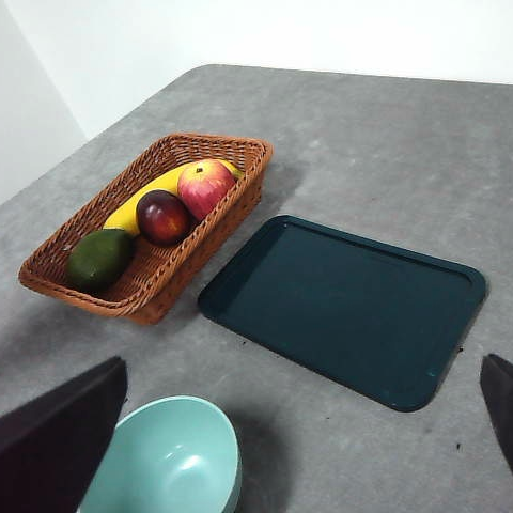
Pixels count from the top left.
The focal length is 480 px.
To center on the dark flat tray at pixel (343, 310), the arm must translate right.
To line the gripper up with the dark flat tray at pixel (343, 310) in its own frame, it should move 0.04 metres to the right and 0.15 metres down.
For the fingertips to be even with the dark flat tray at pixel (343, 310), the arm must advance 0.32 metres.
